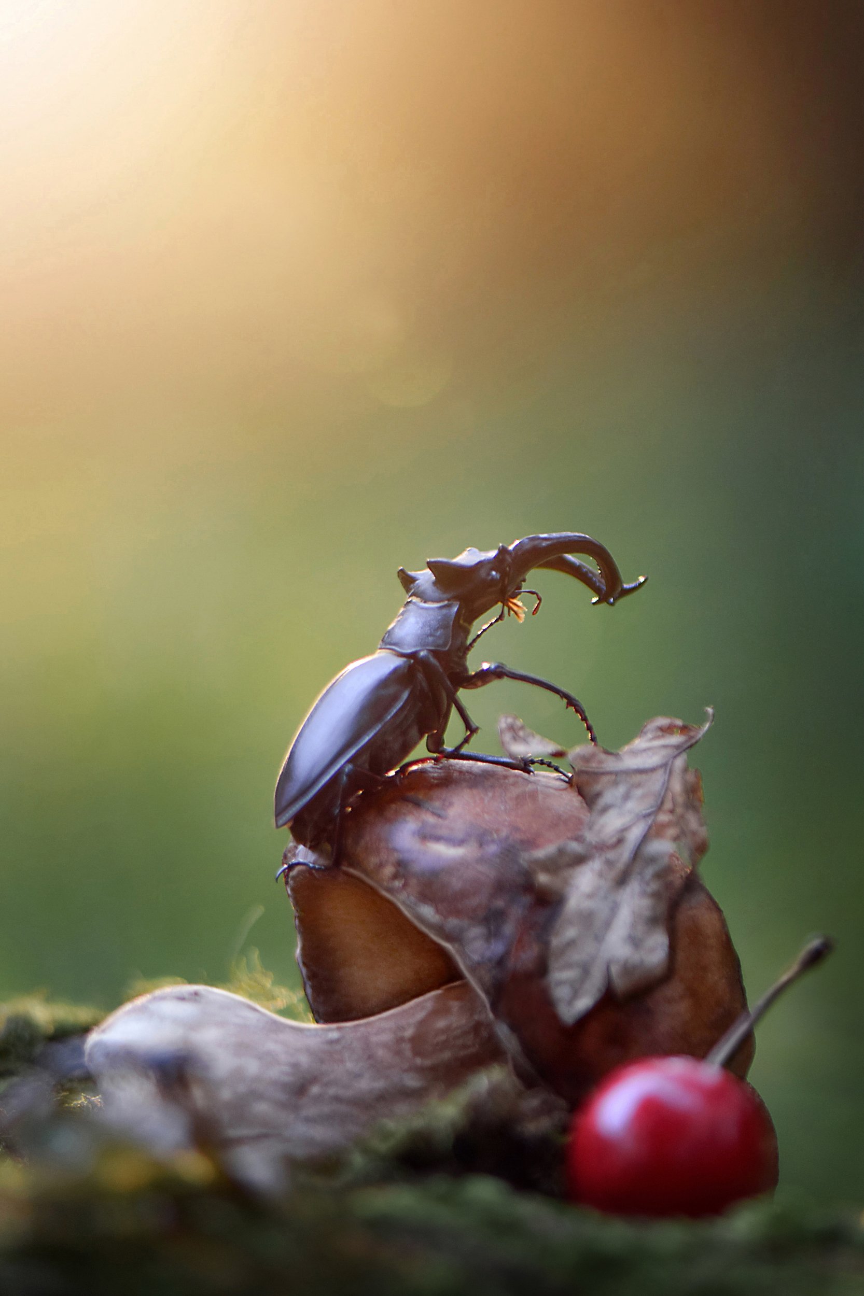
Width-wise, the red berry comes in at 2 cm.
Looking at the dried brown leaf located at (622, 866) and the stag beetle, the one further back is the stag beetle.
